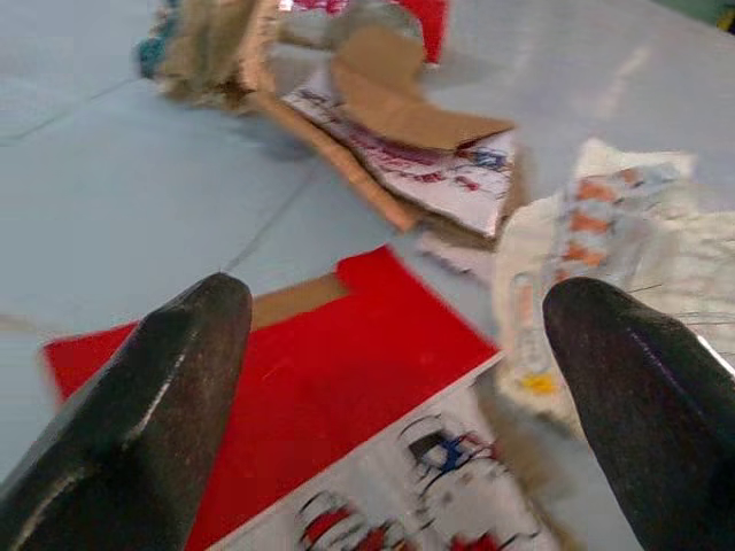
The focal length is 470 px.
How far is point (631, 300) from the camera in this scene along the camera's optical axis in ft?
0.269

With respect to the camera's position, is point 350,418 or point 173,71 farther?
point 173,71

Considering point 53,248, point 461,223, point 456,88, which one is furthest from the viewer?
point 456,88

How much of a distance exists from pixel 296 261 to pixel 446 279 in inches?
1.93

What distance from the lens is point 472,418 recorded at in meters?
0.113

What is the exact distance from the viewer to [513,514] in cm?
9.7

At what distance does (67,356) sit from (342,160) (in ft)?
0.330

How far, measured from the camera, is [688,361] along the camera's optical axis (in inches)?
2.54

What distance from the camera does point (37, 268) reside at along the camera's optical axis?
12.6cm

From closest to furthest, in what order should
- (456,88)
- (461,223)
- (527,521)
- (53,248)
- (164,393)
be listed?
(164,393) < (527,521) < (53,248) < (461,223) < (456,88)

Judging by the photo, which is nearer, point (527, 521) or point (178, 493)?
point (178, 493)

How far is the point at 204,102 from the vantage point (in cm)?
19.7

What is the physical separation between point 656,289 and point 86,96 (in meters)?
0.221

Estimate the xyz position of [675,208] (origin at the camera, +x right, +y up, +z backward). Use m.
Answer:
(0.102, 0.019, -0.152)

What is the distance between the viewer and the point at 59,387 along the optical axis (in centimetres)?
10.4

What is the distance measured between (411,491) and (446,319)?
2.03 inches

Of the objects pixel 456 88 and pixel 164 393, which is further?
pixel 456 88

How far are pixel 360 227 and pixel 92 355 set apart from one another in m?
0.088

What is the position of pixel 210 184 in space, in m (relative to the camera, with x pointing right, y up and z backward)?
(-0.054, 0.029, -0.164)

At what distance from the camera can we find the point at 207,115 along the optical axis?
194 millimetres

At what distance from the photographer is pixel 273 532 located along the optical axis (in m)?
0.088

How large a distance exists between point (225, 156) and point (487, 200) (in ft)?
0.326

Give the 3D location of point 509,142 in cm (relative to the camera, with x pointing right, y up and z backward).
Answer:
(6.3, 5.4, -20.2)
